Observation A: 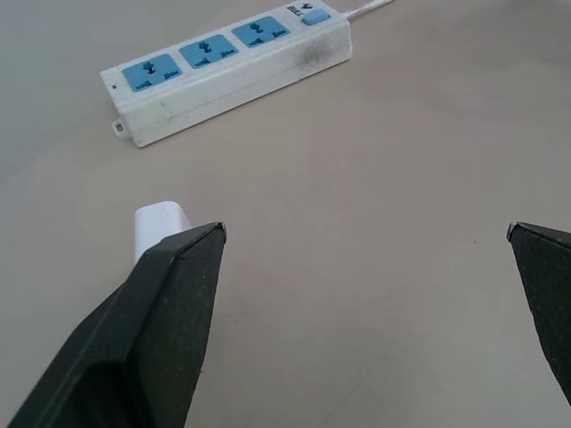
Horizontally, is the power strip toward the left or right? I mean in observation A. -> left
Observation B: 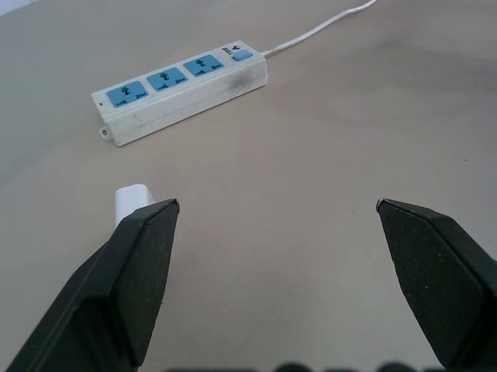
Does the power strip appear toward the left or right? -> left
